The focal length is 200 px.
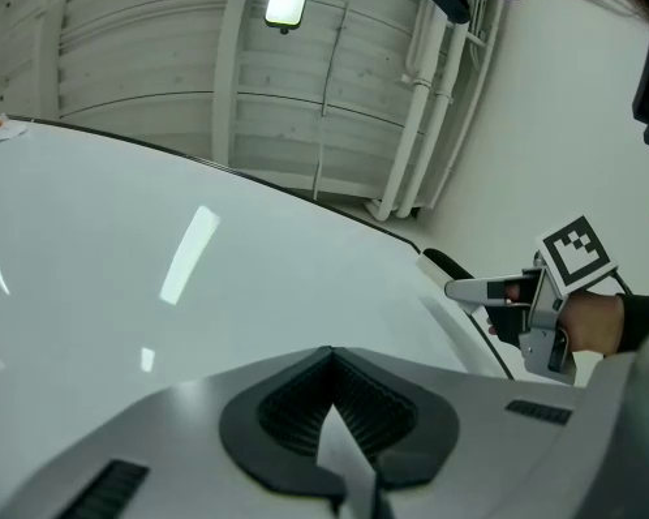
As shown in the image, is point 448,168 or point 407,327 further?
point 448,168

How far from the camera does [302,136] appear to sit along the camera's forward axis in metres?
1.28

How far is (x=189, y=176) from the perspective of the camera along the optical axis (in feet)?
0.86

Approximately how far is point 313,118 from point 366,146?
0.47 metres

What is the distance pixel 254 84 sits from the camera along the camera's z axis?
1002mm

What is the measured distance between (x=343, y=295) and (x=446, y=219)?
1432 millimetres

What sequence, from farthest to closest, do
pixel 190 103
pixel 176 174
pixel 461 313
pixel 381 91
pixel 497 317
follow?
1. pixel 381 91
2. pixel 190 103
3. pixel 461 313
4. pixel 176 174
5. pixel 497 317

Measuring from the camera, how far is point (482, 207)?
1.02 metres

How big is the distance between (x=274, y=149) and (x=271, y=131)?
0.13m

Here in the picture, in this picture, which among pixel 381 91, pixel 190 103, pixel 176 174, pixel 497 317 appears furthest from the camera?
pixel 381 91

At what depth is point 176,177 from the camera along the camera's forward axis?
242 mm

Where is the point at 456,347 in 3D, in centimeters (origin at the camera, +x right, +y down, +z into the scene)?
(19.8, 13.3, 24.8)

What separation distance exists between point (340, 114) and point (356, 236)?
51.80 inches

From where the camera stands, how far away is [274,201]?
0.33 metres

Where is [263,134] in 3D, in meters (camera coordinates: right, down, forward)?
(-0.432, -0.880, 1.229)

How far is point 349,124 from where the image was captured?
127.7 cm

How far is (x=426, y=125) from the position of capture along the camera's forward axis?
3.846 ft

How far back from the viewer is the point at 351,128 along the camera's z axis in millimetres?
1299

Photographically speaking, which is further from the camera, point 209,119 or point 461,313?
point 209,119

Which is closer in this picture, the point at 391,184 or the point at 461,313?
the point at 461,313

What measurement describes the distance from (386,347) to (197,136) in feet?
5.42

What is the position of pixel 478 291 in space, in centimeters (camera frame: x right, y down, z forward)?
(17.1, 3.6, 18.4)

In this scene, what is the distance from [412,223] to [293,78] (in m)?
1.41
